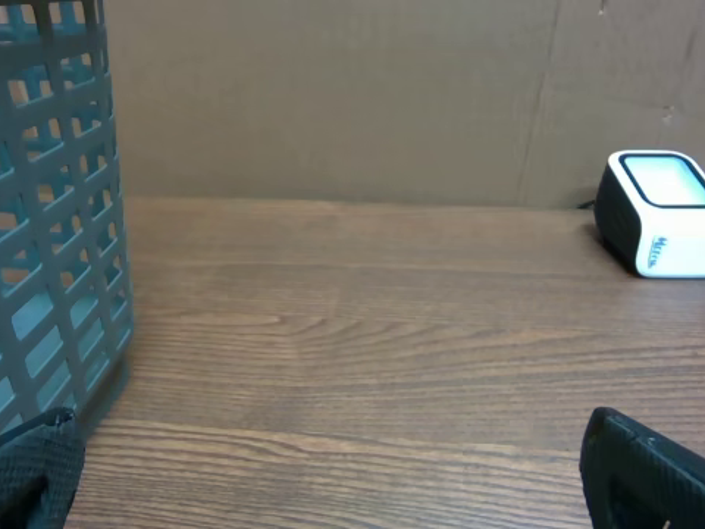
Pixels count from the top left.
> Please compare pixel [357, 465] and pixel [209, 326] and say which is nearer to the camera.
Pixel [357, 465]
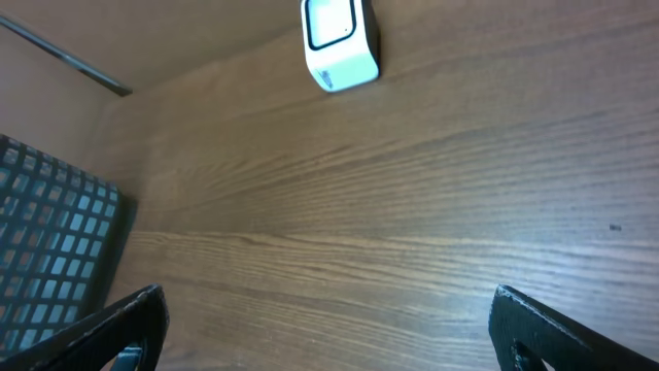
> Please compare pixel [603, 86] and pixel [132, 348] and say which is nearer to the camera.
Pixel [132, 348]
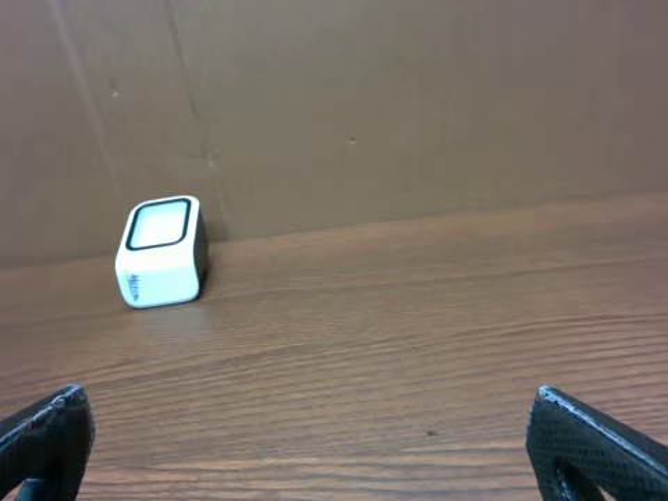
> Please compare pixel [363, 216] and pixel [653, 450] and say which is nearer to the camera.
Pixel [653, 450]
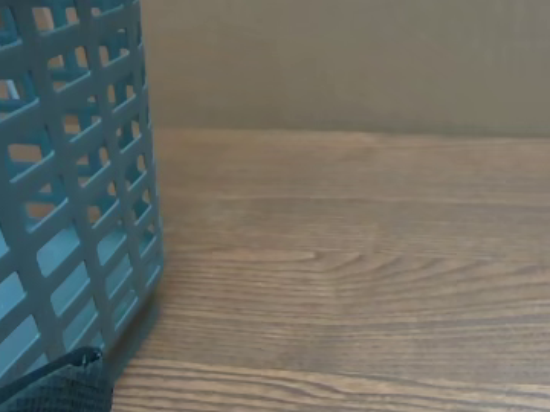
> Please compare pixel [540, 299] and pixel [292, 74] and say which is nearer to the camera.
Pixel [540, 299]
